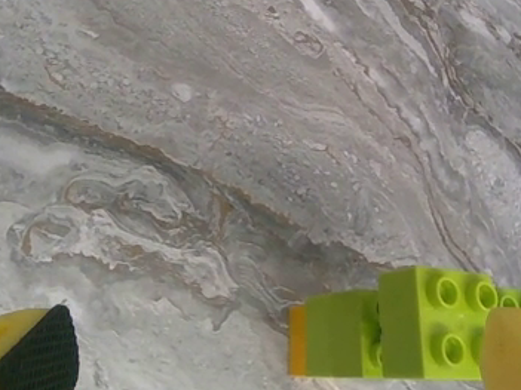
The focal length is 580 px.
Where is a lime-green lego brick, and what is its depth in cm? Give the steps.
Pixel: (343, 343)
Edges: (341, 293), (344, 376)
Apparent size = √((344 − 341)² + (376 − 293)²) = 83 px
Physical size ≈ 3.0 cm
Distance from the camera = focal length × physical size / apparent size = 580 × 3.0 / 83 = 21.0 cm
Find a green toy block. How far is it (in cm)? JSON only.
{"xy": [515, 294], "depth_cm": 21.4}
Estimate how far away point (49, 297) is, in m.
0.23
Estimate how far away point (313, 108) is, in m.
0.34
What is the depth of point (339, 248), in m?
0.32
